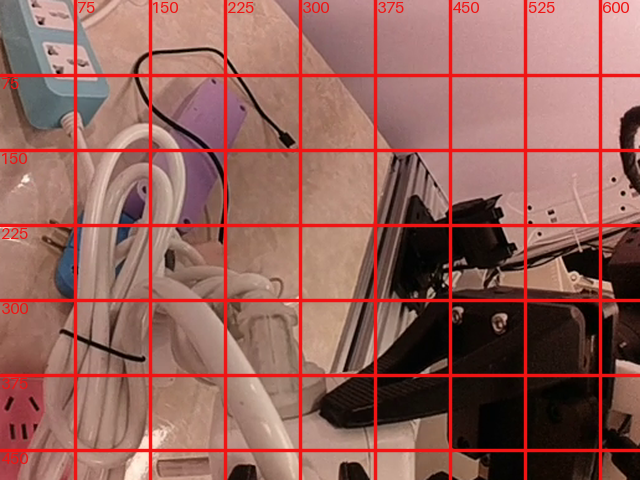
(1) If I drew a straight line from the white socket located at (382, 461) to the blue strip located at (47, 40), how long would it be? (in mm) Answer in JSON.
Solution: {"value_mm": 289}
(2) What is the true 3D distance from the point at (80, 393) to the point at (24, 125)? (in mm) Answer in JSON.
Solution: {"value_mm": 202}
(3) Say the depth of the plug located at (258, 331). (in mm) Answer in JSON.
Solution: {"value_mm": 123}
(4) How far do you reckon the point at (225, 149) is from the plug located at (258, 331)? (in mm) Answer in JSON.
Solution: {"value_mm": 268}
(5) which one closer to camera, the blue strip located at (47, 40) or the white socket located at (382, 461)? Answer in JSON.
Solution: {"value": "white socket"}
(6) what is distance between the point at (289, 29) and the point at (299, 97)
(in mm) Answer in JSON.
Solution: {"value_mm": 127}
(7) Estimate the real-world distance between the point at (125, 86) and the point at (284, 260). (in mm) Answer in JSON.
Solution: {"value_mm": 211}
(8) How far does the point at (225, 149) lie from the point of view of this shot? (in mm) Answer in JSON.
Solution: {"value_mm": 363}
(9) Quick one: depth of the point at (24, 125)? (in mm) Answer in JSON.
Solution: {"value_mm": 242}
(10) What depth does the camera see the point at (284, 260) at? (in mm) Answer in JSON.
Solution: {"value_mm": 408}
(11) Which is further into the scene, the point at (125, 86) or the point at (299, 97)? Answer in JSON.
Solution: {"value": "point at (299, 97)"}
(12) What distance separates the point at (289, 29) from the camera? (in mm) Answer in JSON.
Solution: {"value_mm": 565}
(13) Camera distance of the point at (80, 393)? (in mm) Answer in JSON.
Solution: {"value_mm": 141}
